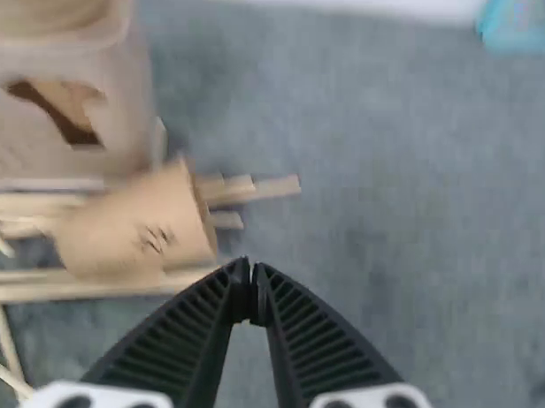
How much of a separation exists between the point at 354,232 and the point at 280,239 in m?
0.06

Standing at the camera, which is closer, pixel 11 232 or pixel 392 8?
pixel 11 232

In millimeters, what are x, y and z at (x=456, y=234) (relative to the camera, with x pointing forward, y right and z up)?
(315, 143, -24)

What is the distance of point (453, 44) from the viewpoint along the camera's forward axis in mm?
388

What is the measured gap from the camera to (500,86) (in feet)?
1.22

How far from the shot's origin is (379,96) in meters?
0.36

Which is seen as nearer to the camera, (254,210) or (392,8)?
(254,210)

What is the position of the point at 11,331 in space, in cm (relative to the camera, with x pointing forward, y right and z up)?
(26.4, -17.2, -8.4)

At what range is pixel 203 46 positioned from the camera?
0.36 metres

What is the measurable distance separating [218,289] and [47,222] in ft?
0.76

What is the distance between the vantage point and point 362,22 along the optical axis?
393 millimetres

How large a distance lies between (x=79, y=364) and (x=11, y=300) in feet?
0.21

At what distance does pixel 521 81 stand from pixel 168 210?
1.135 feet

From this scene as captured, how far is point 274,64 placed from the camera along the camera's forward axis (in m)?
0.36

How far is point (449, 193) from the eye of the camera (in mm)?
326

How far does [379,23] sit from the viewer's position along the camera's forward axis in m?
0.39

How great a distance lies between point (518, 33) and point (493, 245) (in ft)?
0.78

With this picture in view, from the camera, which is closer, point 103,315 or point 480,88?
point 103,315

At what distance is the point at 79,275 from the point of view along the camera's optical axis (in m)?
0.26

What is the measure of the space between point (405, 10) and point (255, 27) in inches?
6.03

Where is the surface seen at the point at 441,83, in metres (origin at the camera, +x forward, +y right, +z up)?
(0.369, 0.155, 0.111)
